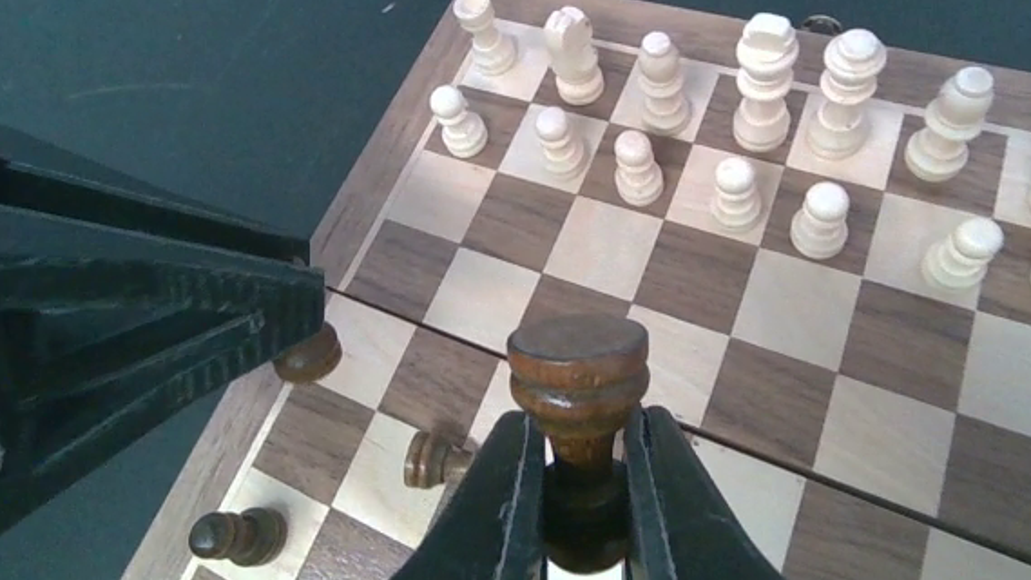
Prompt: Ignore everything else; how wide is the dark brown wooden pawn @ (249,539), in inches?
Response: I'd estimate 0.6 inches.

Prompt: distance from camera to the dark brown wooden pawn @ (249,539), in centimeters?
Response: Somewhere near 19.3 centimeters.

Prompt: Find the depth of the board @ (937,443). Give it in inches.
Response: 7.2 inches from the camera.

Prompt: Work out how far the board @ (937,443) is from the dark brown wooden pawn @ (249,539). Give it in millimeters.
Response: They're about 187 millimeters apart.

